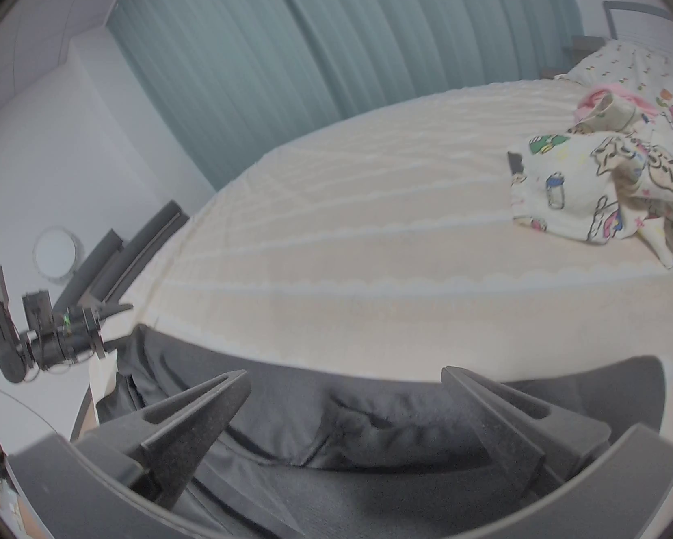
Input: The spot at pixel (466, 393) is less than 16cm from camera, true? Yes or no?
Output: yes
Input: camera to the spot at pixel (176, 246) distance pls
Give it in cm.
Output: about 57.3cm
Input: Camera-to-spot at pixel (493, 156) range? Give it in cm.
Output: about 22.6cm
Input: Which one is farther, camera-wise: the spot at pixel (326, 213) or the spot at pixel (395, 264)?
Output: the spot at pixel (326, 213)
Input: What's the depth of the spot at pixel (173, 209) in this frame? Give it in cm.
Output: about 175.4cm
